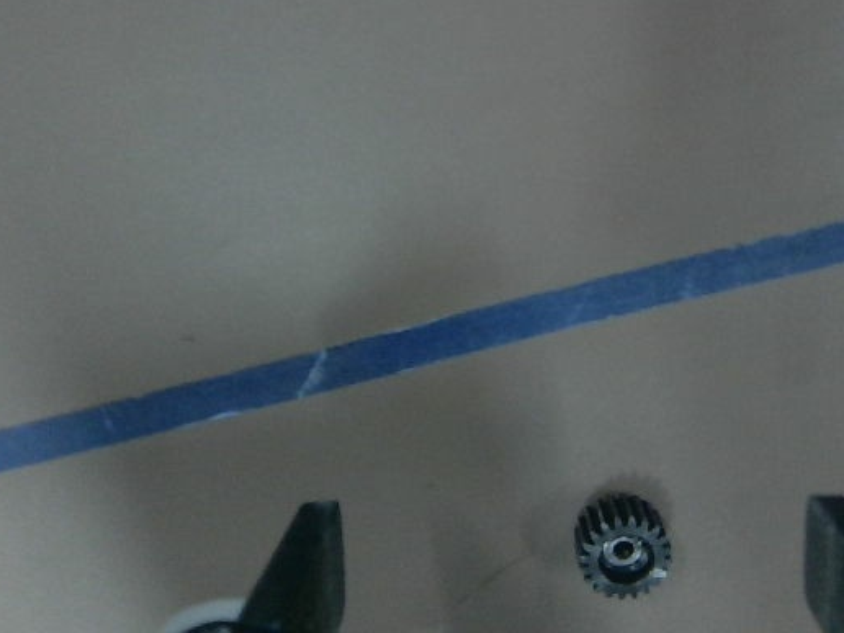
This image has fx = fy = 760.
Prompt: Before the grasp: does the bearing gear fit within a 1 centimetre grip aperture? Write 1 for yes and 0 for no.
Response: 0

